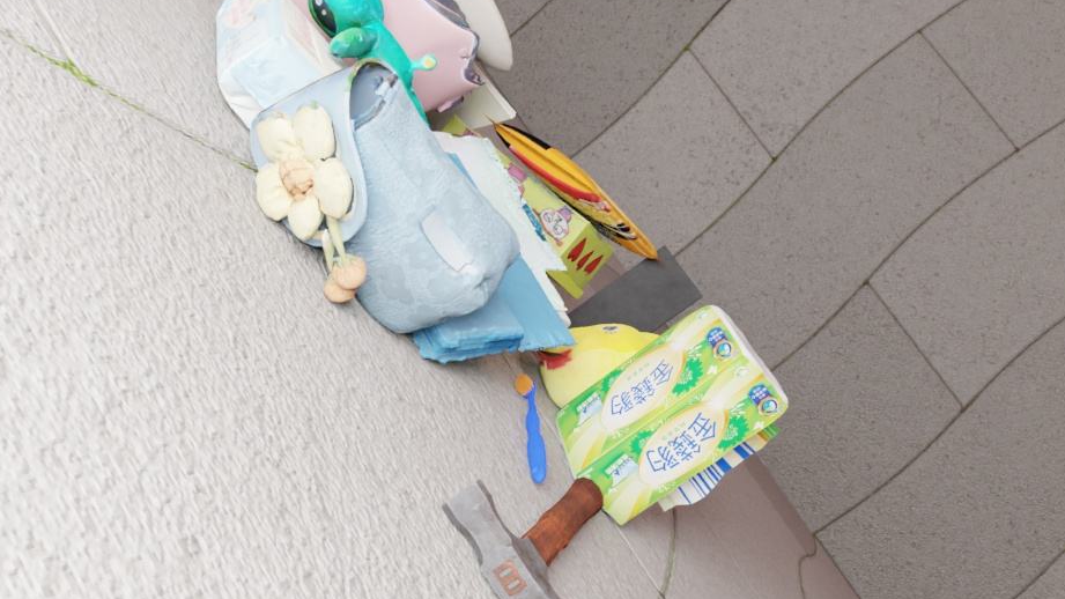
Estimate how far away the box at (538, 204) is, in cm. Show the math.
Edges: (449, 116), (582, 296)
Real span ≈ 25.3 cm
Span in pixels = √((582 − 449)² + (296 − 116)²) = 224 px
Focal length ≈ 1060 px
Depth = focal length × real span ÷ span in pixels = 1060 × 25.3 ÷ 224 = 119.7 cm
